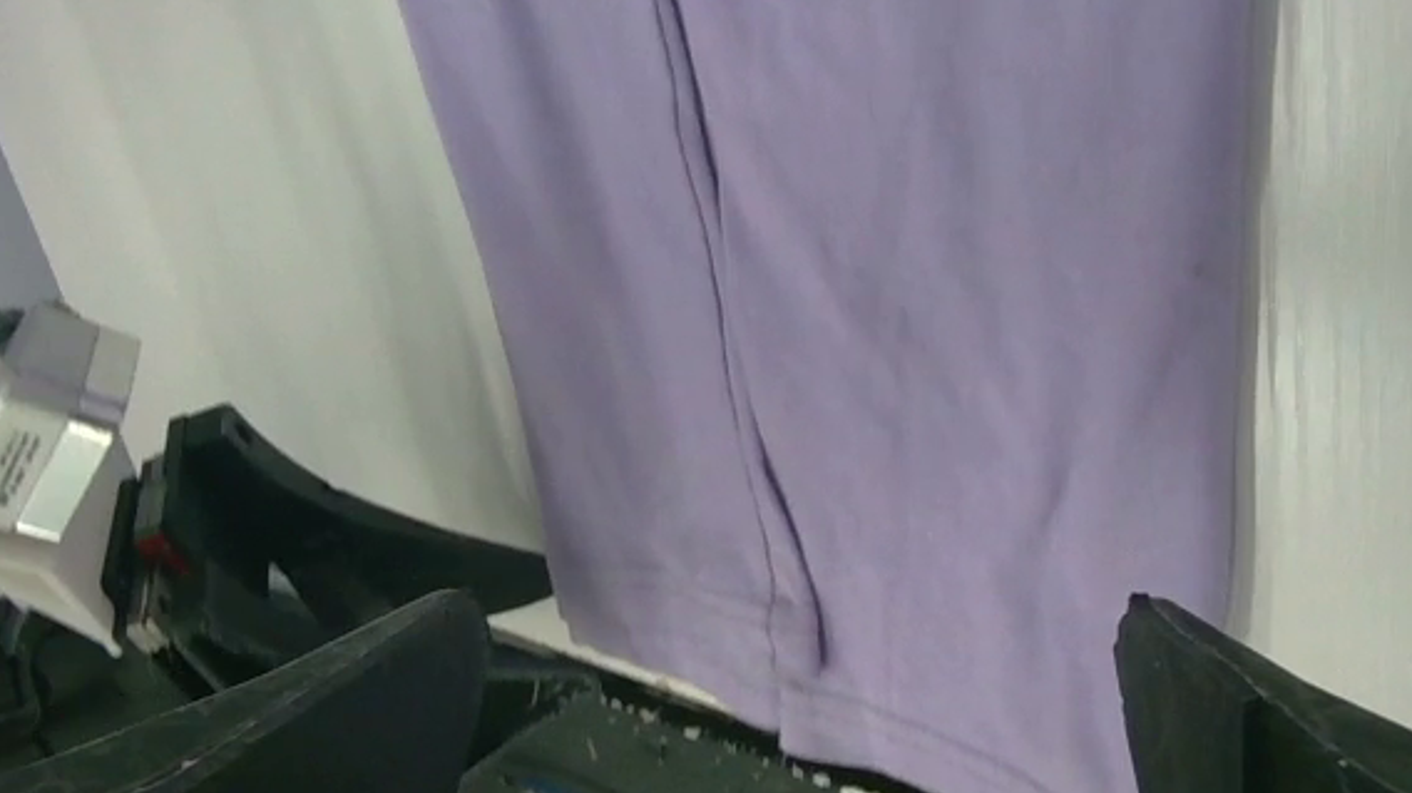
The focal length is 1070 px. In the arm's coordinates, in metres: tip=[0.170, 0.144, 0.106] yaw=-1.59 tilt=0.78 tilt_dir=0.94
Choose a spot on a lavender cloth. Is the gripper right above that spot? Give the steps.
Lavender cloth: pixel (843, 128)
Going straight down, the gripper lands at: (1095, 415)
Gap right in the picture ≈ -0.063 m
Gap up in the picture ≈ 0.051 m
Picture right, in the arm's axes = (cos(yaw), sin(yaw)) = (cos(-1.59), sin(-1.59)) = (-0.019, -1.000)
Picture up, in the arm's axes = (-sin(yaw), cos(yaw)) = (1.000, -0.019)
Move = gap right · picture right + gap up · picture up = -0.063 · (-0.019, -1.000) + 0.051 · (1.000, -0.019) = (0.052, 0.062) m
New position = tip + move = (0.170, 0.144) + (0.052, 0.062) = (0.222, 0.206) m
Length of the move = √(0.052² + 0.062²) = 0.081 m
Lined up (within 0.02 m)? 0.081 ≥ 0.02, so no
